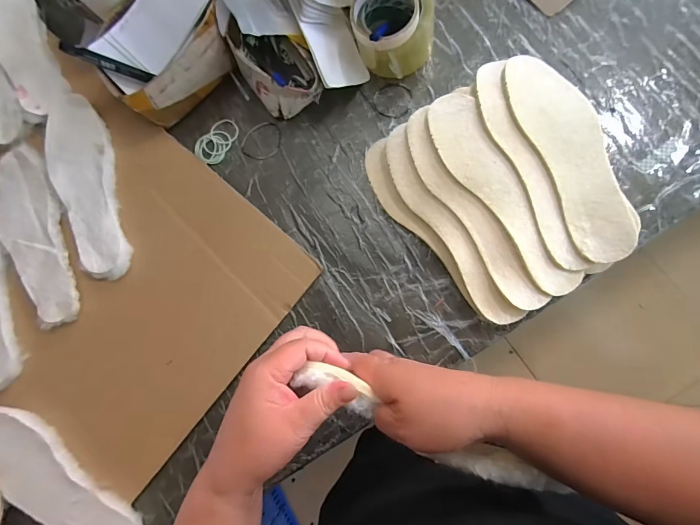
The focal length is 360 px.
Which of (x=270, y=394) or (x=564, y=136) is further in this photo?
(x=564, y=136)

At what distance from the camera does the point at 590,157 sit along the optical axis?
416mm

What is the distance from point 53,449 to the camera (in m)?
0.508

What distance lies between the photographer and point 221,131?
21.83 inches

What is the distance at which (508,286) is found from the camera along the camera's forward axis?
41.3cm

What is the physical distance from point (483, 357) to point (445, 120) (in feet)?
3.029

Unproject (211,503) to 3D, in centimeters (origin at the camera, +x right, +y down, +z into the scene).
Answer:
(-9.8, 17.0, 26.1)

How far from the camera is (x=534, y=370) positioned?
1.096m

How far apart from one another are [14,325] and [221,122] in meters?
0.429

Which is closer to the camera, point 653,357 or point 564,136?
point 564,136

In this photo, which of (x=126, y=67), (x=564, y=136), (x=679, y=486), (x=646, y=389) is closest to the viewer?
(x=679, y=486)

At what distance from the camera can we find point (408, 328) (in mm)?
459

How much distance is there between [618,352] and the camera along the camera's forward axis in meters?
1.044

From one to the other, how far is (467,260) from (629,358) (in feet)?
3.114

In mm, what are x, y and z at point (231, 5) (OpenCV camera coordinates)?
(-146, -318, 450)

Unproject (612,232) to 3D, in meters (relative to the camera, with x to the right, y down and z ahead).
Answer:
(0.293, -0.033, 0.393)

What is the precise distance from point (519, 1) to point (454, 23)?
0.089 m

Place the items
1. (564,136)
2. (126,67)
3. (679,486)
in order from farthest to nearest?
(126,67) → (564,136) → (679,486)

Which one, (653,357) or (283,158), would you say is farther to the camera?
(653,357)

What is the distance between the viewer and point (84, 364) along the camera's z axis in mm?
557

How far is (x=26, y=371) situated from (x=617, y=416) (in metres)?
0.720

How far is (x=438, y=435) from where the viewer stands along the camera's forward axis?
0.799 ft

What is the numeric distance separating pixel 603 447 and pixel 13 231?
762 millimetres
